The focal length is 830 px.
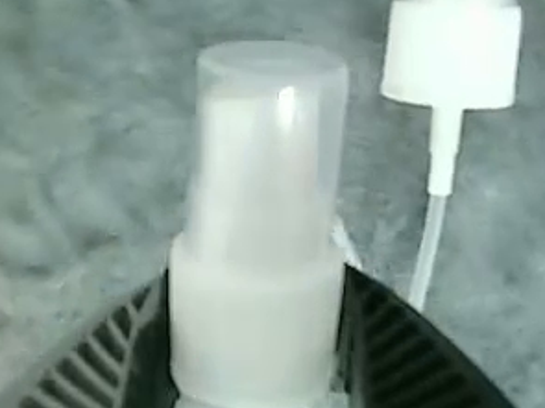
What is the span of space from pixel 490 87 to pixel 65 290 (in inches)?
3.88

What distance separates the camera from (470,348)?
0.18 meters

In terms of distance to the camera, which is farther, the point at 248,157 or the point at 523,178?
the point at 523,178

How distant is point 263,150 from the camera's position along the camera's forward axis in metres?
0.11

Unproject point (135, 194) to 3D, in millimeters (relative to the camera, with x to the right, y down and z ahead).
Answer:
(-28, -2, 170)

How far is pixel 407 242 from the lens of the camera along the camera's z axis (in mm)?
171

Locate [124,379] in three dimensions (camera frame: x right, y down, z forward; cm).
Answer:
(-1.9, 2.2, 10.7)

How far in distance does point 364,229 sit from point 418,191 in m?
0.01

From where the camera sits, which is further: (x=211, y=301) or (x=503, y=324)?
(x=503, y=324)

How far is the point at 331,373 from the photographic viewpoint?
12.5 cm

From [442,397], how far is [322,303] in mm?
23

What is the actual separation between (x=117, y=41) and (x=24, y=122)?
26 millimetres

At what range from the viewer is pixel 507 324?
0.581ft

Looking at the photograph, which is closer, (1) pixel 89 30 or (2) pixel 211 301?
(2) pixel 211 301

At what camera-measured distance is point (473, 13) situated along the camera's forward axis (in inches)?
5.49

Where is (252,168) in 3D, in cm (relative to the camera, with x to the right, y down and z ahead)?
(-0.3, -0.5, 11.1)

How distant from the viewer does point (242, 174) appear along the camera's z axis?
0.365 ft

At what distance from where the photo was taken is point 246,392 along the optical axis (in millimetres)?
119

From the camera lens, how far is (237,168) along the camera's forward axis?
111 millimetres

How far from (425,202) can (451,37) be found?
0.04 m

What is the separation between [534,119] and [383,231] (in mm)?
37
